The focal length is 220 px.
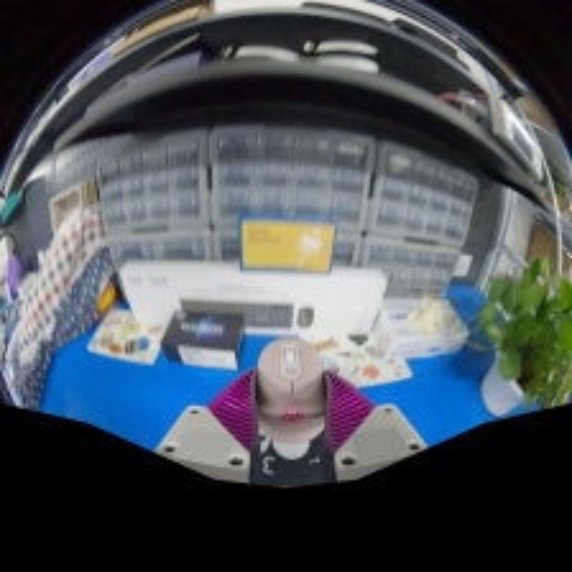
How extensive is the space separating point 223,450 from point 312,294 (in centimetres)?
34.3

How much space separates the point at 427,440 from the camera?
0.771ft

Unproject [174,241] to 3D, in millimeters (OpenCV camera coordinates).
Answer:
(-227, -89, 408)

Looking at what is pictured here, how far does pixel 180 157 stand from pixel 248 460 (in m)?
0.431

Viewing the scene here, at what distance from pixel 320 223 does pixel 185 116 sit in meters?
0.453

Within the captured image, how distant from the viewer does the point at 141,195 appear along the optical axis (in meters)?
0.356

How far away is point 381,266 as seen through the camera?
0.450m

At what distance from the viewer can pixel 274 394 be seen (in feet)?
0.408

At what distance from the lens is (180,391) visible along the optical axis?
0.315 metres

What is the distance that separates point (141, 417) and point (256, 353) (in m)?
0.251

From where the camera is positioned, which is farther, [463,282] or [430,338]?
[463,282]

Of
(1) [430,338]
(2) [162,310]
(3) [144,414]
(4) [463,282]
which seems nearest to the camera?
(3) [144,414]

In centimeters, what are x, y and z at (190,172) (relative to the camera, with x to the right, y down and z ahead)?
(-17.4, -20.3, 33.8)

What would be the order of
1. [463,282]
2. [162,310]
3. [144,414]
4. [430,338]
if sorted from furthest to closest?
[463,282]
[162,310]
[430,338]
[144,414]

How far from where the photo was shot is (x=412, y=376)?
35.8 cm

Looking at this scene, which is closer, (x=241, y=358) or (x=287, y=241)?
(x=287, y=241)

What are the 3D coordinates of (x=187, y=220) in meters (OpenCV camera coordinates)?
(-0.191, -0.124, 0.390)

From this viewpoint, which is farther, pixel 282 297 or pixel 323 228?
pixel 282 297

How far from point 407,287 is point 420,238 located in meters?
0.127

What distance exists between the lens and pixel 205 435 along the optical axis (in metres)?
0.074

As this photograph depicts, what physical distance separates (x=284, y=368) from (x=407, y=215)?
402 millimetres

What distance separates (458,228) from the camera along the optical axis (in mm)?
398

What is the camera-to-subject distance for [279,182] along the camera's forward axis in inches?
14.05
